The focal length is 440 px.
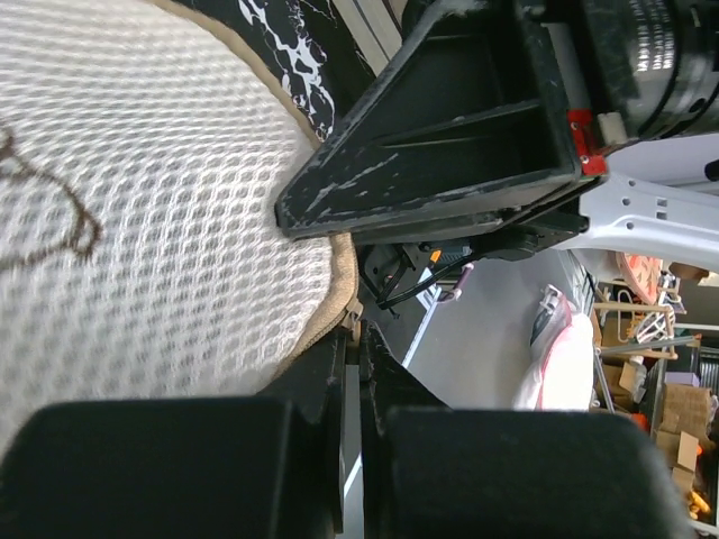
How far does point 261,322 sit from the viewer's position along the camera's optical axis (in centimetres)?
12.3

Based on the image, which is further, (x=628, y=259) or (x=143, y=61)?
(x=628, y=259)

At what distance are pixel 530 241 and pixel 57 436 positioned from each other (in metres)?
0.340

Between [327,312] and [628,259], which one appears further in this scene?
[628,259]

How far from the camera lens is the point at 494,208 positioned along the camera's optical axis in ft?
0.436

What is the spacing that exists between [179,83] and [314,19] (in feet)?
0.805

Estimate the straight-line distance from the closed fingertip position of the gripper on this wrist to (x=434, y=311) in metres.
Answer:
0.321

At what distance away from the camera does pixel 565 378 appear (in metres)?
0.604

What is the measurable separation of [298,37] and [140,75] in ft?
0.744

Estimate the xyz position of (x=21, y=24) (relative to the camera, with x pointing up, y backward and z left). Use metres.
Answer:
(0.071, -0.124, 0.097)

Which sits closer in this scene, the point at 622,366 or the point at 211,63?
the point at 211,63

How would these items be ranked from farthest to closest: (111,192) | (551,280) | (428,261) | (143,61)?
(551,280) > (428,261) > (143,61) > (111,192)

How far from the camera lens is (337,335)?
4.90 inches

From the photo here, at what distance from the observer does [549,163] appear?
0.405 feet

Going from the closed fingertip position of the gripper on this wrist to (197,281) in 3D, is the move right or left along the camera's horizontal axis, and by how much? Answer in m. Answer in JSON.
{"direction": "left", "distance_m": 0.043}

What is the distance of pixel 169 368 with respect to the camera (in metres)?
0.114

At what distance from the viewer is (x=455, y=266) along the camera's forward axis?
1.408ft

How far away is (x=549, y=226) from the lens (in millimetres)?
320

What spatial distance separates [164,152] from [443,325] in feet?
1.264

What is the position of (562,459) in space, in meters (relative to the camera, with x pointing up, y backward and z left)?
(-0.014, -0.032, -0.015)

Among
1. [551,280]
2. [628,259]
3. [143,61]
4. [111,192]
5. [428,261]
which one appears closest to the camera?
[111,192]

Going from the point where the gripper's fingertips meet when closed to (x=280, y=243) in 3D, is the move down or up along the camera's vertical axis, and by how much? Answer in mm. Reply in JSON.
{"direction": "up", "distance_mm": 28}

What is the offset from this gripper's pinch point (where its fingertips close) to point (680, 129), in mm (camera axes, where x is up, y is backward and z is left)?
(74, -14, -122)

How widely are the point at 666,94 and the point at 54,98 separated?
0.633 ft

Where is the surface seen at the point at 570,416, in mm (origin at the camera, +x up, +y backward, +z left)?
(-11, -35, -17)

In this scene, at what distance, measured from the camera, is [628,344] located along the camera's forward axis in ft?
11.312

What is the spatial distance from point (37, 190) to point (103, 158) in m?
0.018
